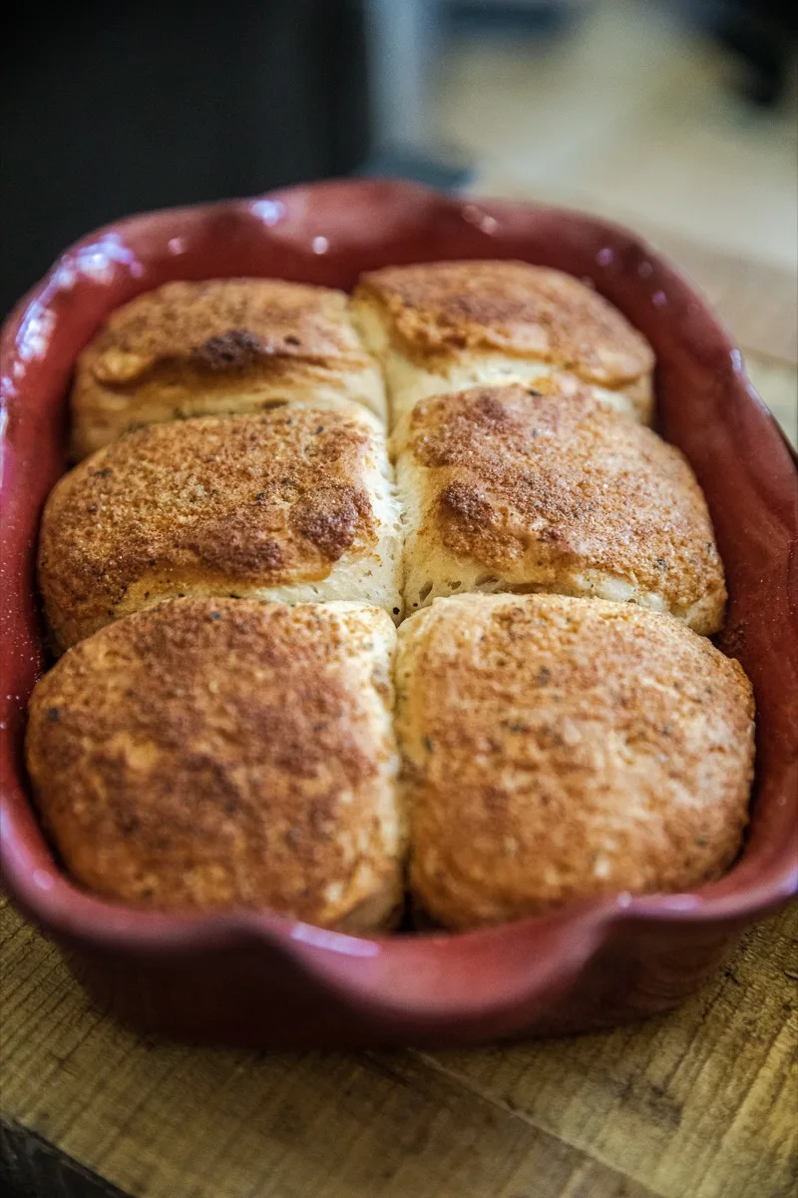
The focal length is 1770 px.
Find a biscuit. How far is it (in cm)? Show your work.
Pixel: (227, 761)
Edges: (30, 725), (393, 790)
Apparent span = √((393 - 30)² + (790 - 725)²) = 369 px
Physical span ≈ 9.0 cm
Distance = focal length × physical span / apparent span = 1770 × 9.0 / 369 = 43.2 cm
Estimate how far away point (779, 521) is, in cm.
50.6
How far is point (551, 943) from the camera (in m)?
0.39
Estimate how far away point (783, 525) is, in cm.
50.4
